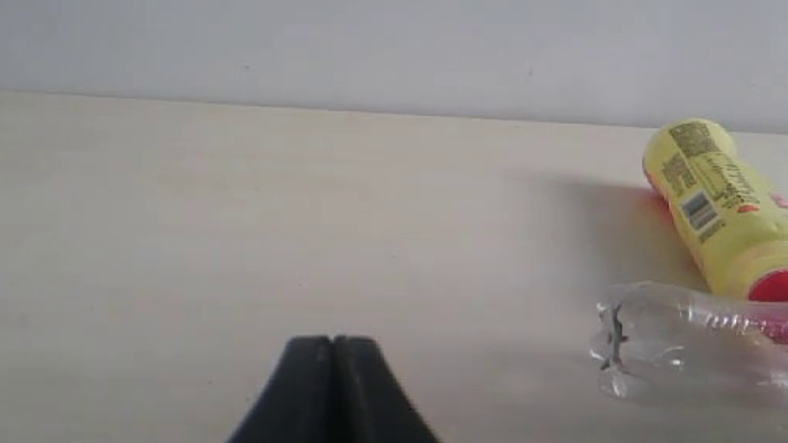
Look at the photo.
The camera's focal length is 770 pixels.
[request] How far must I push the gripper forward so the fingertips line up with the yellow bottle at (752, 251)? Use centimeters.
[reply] 30 centimeters.
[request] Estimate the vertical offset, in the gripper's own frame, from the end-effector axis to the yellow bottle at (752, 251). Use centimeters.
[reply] Down by 12 centimeters.
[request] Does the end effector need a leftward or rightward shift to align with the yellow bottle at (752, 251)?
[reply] Right.
